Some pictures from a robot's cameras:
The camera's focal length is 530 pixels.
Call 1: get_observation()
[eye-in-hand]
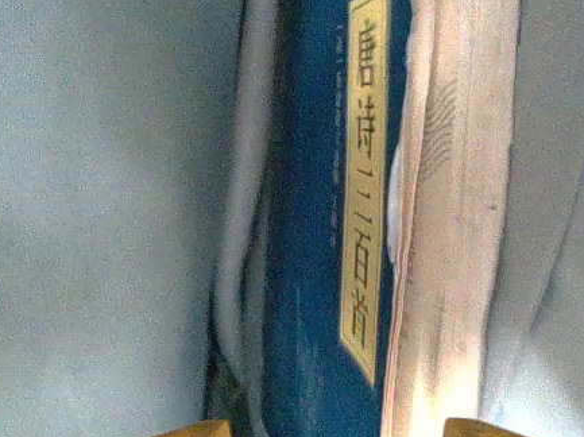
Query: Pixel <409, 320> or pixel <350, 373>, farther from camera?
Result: Pixel <350, 373>.
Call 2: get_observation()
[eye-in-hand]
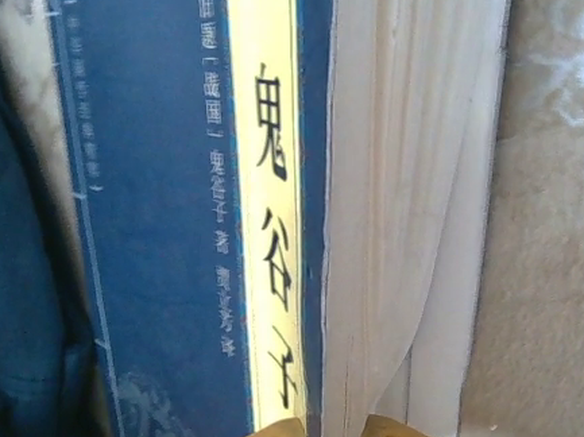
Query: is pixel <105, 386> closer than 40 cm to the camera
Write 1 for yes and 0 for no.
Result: 1
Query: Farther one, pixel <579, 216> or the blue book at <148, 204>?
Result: The blue book at <148, 204>.
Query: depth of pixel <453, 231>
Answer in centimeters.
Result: About 8.3 cm.
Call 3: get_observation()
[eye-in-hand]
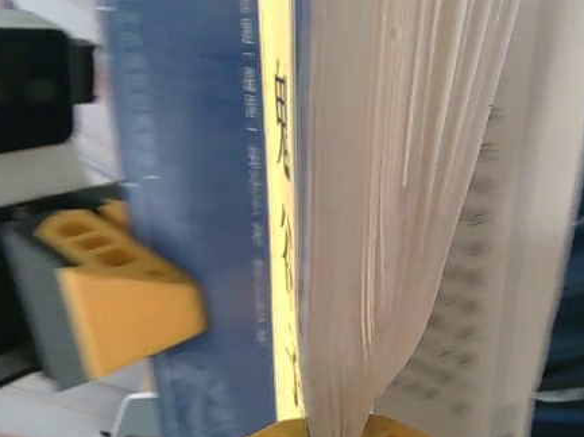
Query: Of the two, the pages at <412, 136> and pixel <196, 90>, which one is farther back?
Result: Pixel <196, 90>.
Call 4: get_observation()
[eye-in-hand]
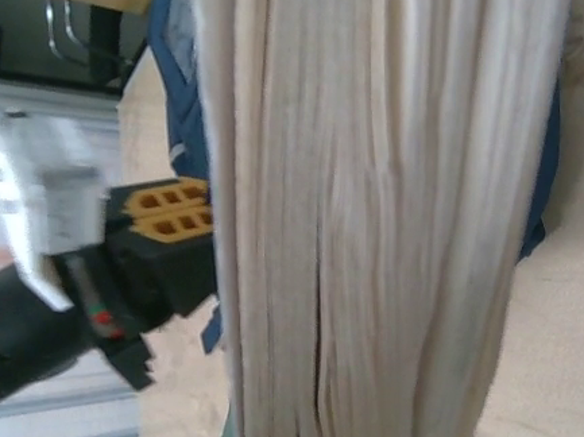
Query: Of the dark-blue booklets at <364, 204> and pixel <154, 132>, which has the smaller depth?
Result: The dark-blue booklets at <364, 204>.
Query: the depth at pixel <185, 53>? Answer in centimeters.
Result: About 47.9 cm.
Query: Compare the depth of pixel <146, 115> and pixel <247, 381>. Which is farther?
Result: Pixel <146, 115>.
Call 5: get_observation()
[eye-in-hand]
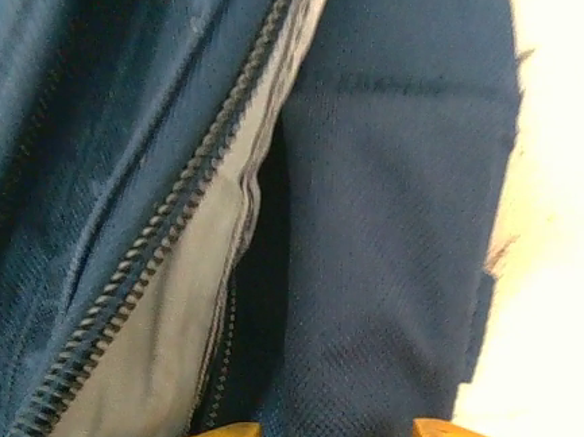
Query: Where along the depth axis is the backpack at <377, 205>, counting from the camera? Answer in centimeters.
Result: About 10.4 cm.
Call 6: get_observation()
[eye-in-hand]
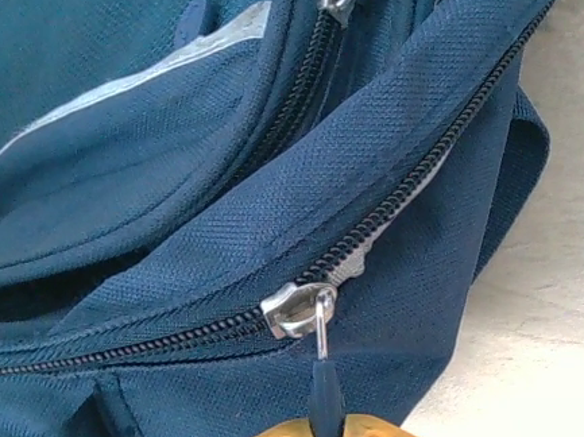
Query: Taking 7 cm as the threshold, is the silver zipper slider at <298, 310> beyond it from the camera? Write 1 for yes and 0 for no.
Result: 1
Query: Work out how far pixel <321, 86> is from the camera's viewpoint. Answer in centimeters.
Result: About 11.5 cm.
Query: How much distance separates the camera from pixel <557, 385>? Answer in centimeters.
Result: About 16.0 cm.
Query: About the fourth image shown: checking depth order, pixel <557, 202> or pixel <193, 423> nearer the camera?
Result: Pixel <557, 202>.
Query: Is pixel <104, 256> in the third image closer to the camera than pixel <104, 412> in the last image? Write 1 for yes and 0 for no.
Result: 0
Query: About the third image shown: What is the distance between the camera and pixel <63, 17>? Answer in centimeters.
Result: About 73.2 cm.
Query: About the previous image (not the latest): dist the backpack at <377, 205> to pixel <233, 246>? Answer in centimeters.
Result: About 2.9 cm.
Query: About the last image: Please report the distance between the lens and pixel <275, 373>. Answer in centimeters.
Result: About 10.7 cm.
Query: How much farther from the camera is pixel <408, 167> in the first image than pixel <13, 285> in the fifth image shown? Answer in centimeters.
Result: 2.2 cm.
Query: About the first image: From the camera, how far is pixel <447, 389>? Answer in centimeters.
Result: About 11.7 cm.
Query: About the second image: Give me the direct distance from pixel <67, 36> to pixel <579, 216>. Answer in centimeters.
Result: About 13.1 cm.
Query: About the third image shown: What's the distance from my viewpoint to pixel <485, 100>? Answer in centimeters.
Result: About 8.0 cm.
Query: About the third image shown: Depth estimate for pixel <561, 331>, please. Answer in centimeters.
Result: About 25.8 cm.
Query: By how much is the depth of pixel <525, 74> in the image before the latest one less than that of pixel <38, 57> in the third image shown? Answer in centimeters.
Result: 5.8 cm.
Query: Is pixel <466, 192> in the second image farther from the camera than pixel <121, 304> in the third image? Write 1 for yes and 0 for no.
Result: 0
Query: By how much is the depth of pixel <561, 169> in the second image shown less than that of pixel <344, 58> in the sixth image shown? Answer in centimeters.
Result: 4.4 cm.
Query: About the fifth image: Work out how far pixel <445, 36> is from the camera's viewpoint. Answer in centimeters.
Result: About 11.6 cm.
